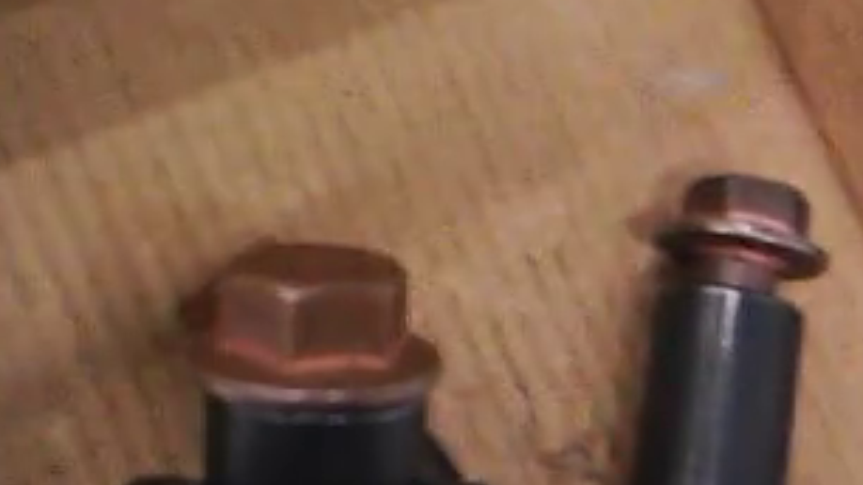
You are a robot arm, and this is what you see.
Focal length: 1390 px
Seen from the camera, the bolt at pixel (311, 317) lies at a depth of 4 inches.
